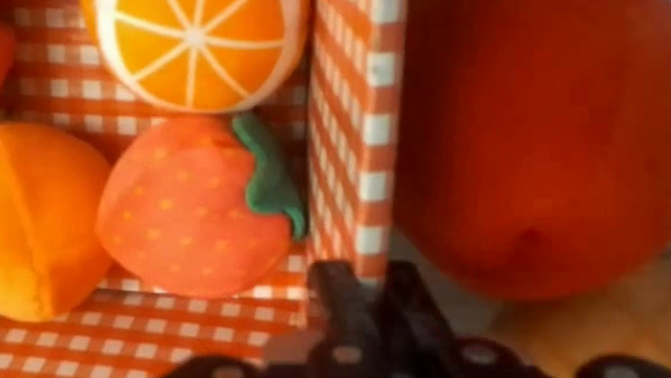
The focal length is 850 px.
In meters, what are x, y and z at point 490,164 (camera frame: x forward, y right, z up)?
(0.189, 0.032, 0.005)

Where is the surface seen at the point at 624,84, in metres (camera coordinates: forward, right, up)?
(0.187, 0.058, 0.021)

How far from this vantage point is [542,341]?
21.4 cm

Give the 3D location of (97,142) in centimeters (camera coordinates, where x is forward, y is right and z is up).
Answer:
(25.0, -7.2, 1.4)

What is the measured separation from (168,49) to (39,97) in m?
0.07

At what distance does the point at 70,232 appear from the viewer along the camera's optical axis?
22.2 cm

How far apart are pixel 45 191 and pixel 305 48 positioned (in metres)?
0.08

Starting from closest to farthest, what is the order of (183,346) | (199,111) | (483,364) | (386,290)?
1. (483,364)
2. (386,290)
3. (199,111)
4. (183,346)

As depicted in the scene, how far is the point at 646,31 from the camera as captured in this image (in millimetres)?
191

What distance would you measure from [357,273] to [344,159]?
0.02 m

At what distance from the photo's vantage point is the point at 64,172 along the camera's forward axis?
223mm

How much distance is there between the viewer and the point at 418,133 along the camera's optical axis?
19.8cm

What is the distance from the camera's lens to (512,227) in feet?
0.63

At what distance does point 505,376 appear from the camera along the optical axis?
12.7cm

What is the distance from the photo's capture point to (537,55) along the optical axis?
0.612 ft

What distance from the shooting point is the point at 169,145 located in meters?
0.21

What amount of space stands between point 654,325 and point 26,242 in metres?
0.16

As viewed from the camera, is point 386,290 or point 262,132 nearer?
point 386,290

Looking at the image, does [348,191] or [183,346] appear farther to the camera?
[183,346]

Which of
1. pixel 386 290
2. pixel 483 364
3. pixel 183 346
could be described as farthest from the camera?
pixel 183 346

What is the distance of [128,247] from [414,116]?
8.1 cm

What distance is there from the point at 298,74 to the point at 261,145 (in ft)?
0.10
